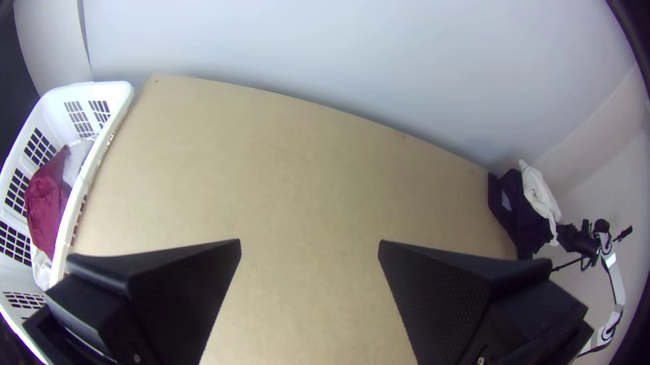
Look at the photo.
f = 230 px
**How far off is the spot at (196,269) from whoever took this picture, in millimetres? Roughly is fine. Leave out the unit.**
68

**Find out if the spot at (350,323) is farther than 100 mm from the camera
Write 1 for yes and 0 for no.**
1

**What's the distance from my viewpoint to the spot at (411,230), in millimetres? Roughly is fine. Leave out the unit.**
422

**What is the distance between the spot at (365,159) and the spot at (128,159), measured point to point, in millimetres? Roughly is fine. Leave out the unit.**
445

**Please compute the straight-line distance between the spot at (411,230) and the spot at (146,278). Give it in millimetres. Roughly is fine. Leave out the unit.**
453

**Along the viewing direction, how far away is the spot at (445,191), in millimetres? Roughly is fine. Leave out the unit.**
514

